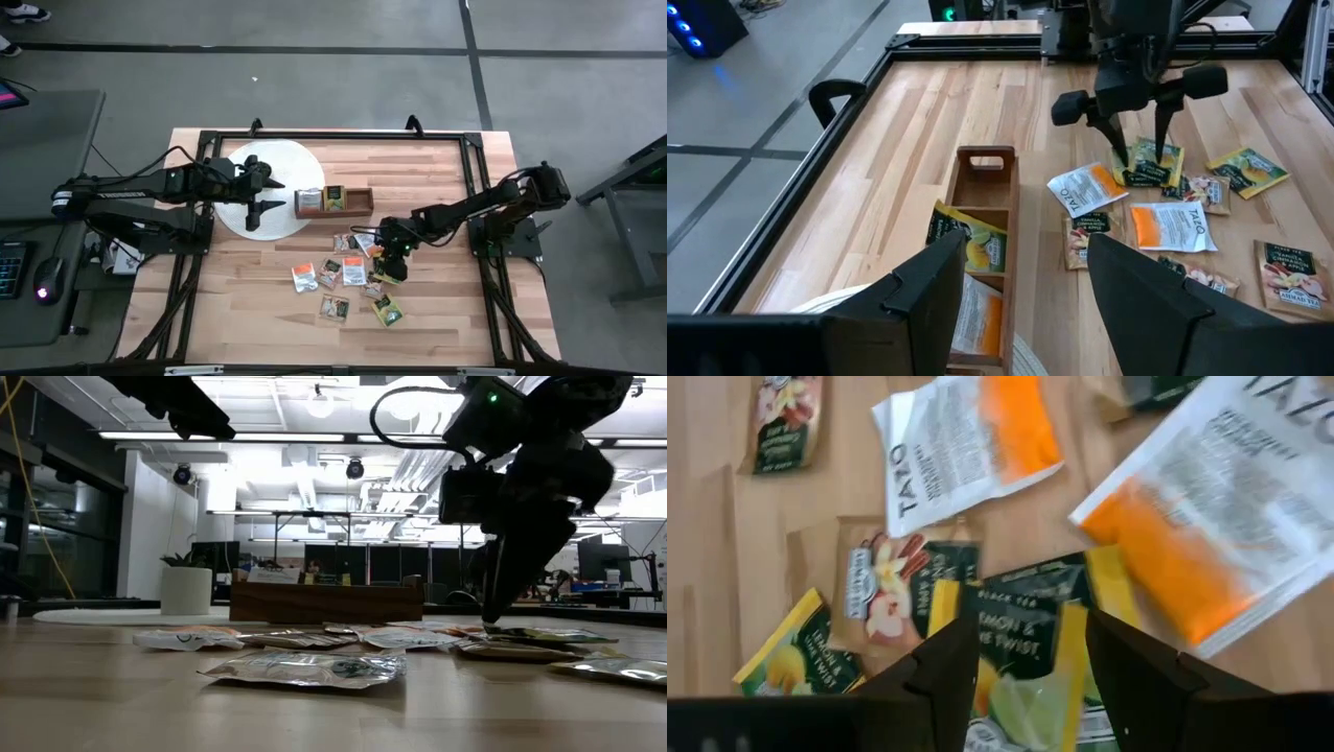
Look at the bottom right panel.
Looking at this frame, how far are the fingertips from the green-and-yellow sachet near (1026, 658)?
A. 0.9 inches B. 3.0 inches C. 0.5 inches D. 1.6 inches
A. 0.9 inches
